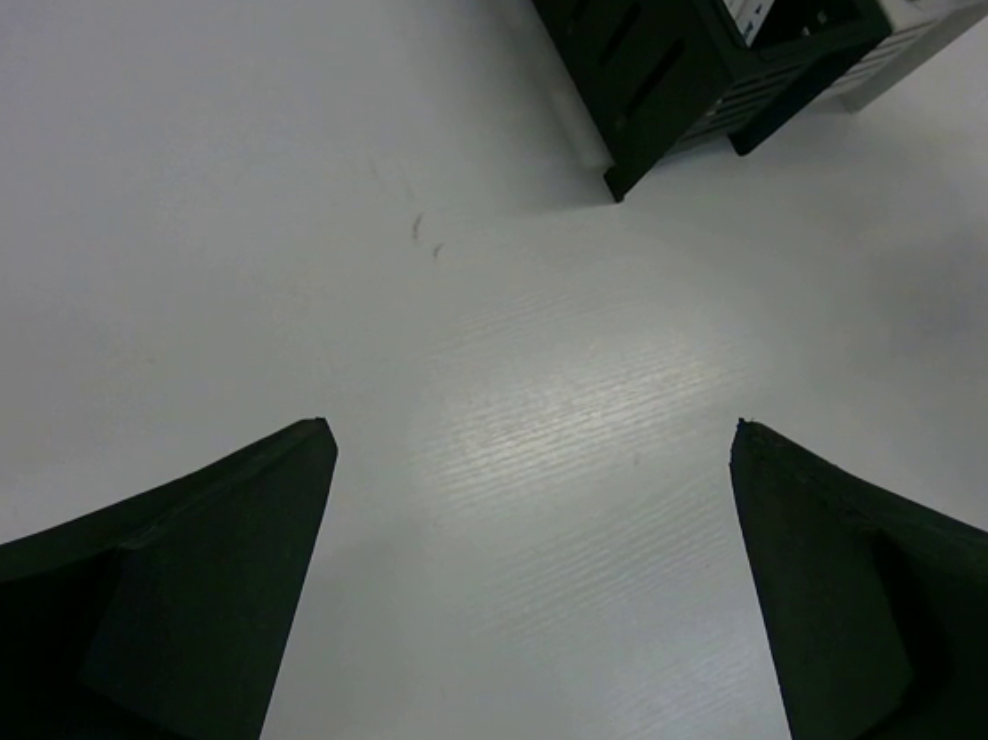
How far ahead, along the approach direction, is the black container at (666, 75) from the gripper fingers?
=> 23.8 cm ahead.
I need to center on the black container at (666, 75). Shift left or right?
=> Right.
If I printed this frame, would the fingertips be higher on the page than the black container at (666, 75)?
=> No.
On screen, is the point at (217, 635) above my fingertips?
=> No.
